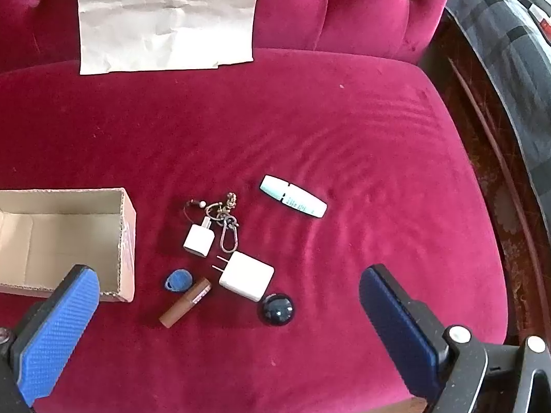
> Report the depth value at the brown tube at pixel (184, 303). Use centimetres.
~33.6 cm.
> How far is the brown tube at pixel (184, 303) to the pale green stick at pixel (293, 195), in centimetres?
~18.6 cm.
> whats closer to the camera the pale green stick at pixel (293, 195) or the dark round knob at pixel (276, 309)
The dark round knob.
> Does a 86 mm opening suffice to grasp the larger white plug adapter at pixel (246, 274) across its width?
Yep.
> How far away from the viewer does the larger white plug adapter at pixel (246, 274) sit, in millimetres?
~343 mm.
